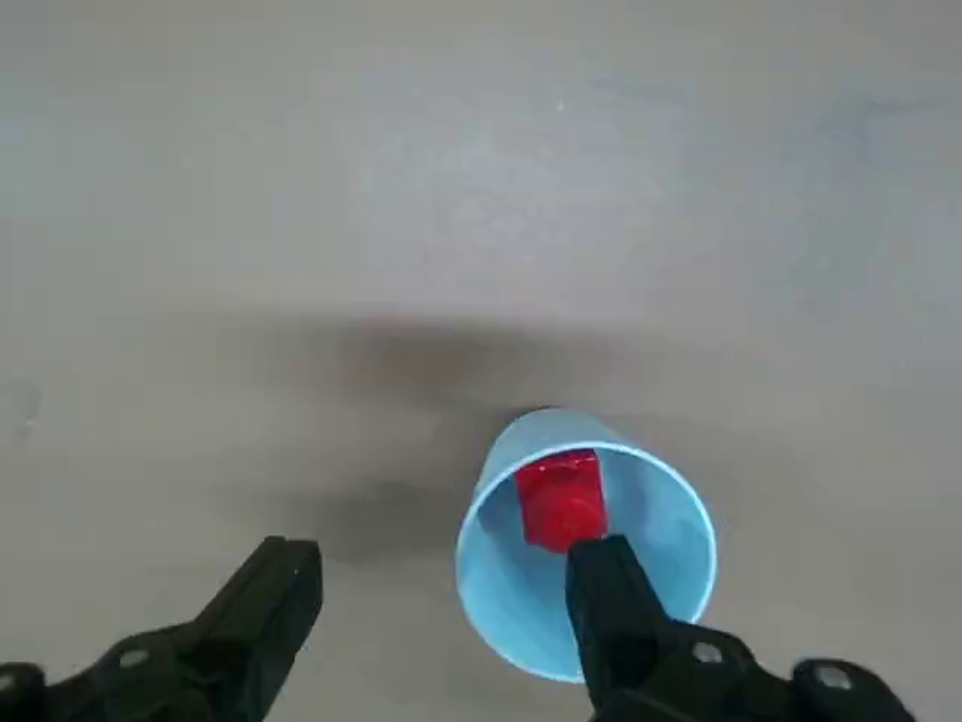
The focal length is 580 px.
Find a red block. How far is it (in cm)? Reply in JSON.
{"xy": [559, 498], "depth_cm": 20.0}
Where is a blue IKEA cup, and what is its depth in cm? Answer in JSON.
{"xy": [519, 600], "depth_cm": 20.0}
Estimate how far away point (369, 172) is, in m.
0.227
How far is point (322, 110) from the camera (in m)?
0.223
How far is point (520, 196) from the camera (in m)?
0.230
